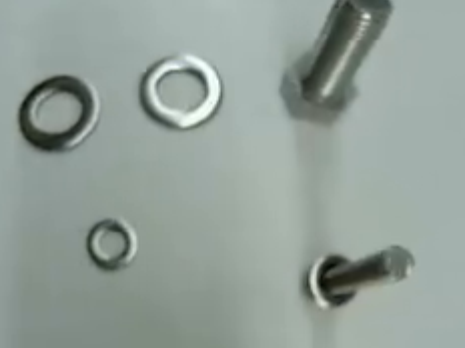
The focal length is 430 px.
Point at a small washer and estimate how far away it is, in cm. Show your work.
Location: (189, 65)
Endpoints: (141, 92), (221, 92)
Apparent size = 221 - 141 = 80 px
Physical size: about 3.4 cm
Distance = focal length * physical size / apparent size = 430 * 3.4 / 80 = 18.3 cm
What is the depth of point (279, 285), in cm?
15.6
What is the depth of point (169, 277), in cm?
15.6
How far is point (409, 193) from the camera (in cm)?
16.8
